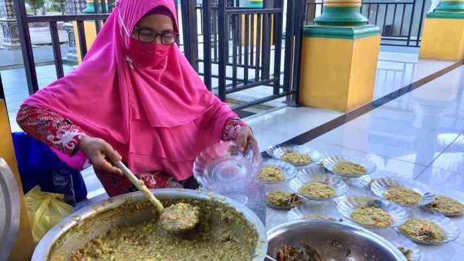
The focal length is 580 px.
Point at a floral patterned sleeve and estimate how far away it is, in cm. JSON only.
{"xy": [50, 128], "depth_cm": 174.2}
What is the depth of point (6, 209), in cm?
150.3
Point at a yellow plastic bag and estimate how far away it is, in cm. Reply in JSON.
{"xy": [45, 211], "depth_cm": 212.8}
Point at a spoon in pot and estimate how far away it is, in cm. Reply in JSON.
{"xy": [169, 214], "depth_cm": 161.5}
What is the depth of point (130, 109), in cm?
193.7
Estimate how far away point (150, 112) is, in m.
1.96
